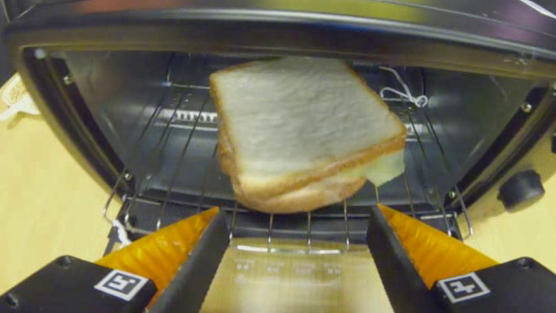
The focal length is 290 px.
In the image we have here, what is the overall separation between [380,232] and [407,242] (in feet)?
0.06

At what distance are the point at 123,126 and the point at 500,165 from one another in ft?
0.80

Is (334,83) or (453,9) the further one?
(334,83)

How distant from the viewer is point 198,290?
0.352 ft

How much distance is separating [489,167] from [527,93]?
0.195ft

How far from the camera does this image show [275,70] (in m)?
0.20

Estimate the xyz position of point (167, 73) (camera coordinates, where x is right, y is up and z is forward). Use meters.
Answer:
(-0.104, 0.085, 0.251)

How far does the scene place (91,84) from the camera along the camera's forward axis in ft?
0.45

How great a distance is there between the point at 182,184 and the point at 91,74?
115 millimetres

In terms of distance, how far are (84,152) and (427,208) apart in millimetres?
240

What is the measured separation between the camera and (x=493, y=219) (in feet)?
0.74

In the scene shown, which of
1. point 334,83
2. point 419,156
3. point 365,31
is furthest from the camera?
point 419,156

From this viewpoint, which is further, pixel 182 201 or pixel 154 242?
pixel 182 201

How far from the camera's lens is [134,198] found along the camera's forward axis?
20.4cm

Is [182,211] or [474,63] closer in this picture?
[474,63]

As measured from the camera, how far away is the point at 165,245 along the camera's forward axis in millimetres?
117

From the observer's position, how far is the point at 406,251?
105 mm

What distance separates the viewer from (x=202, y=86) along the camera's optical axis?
25.9 cm

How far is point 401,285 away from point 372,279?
0.12 meters

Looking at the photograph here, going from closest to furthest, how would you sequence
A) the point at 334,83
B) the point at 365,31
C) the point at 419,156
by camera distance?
the point at 365,31 < the point at 334,83 < the point at 419,156

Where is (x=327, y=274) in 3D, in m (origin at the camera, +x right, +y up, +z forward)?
(0.035, -0.104, 0.206)

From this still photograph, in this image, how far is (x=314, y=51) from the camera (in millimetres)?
85

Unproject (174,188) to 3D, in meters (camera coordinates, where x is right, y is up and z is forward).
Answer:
(-0.079, -0.030, 0.216)
